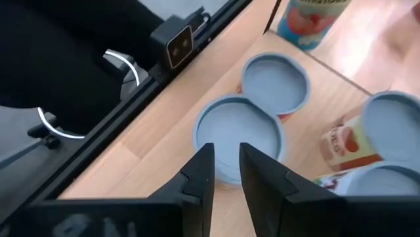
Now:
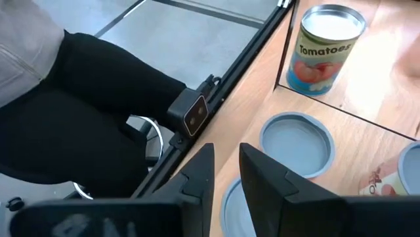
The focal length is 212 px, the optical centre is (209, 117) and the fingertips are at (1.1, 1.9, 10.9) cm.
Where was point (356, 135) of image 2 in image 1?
[331, 87]
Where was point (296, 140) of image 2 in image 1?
[276, 80]
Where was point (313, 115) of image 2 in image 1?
[297, 61]
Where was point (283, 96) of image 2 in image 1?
[271, 41]
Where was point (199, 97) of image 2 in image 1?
[186, 26]
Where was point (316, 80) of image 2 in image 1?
[306, 32]
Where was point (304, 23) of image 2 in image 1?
out of view
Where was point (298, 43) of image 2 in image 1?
out of view
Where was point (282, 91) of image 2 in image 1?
[271, 36]
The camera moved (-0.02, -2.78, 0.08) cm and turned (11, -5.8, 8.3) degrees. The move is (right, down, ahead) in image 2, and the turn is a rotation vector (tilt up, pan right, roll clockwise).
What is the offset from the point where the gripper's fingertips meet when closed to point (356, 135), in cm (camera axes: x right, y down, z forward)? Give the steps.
Match in image 1: (331, 87)
Lens distortion: small
With the camera's turn undone = (331, 87) rotated by (-11, 5.8, -8.3) degrees = (356, 107)
Parallax in y = 107 - 135 = -28 px
Pixels from centre = 107 - 117 = -10 px
Depth = (focal length · move down - pixels from centre · move ahead) / parallax = (212 · (-2.78) - (-10) · 0.08) / (-28) = (-589.36 - (-0.8)) / (-28) = -588.56 / (-28) = 21.0 cm
Right of the camera ≈ 14.7 cm
Down from the camera ≈ 1.7 cm
Offset = (right, down, depth) - fingertips = (14.7, 1.7, 21.0) - (1.1, 1.9, 10.9) = (13.6, -0.2, 10.1) cm
Between the fingers? no
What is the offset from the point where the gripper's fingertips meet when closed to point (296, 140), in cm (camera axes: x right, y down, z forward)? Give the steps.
Match in image 1: (276, 80)
Lens distortion: small
With the camera's turn undone = (276, 80) rotated by (-11, 5.8, -8.3) degrees = (296, 109)
Parallax in y = 109 - 140 = -31 px
Pixels from centre = 109 - 117 = -8 px
Depth = (focal length · move down - pixels from centre · move ahead) / parallax = (212 · (-2.78) - (-8) · 0.08) / (-31) = (-589.36 - (-0.64)) / (-31) = -588.72 / (-31) = 19.0 cm
Right of the camera = (x - centre x) · depth / focal length = (296 - 209) · 19.0 / 212 = 7.8 cm
Down from the camera = (y - centre y) · depth / focal length = (140 - 117) · 19.0 / 212 = 2.1 cm
Offset = (right, down, depth) - fingertips = (7.8, 2.1, 19.0) - (1.1, 1.9, 10.9) = (6.7, 0.2, 8.1) cm
Between the fingers? no
